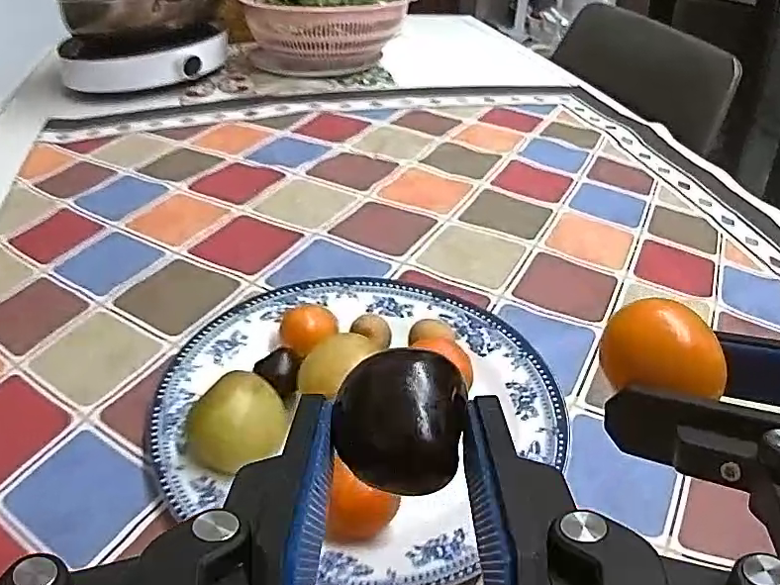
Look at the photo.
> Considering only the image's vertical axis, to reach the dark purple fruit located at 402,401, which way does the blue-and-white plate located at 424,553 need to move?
up
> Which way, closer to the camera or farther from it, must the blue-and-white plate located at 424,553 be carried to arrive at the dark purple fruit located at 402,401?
closer
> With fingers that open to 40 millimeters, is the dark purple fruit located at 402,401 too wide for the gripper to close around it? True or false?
false
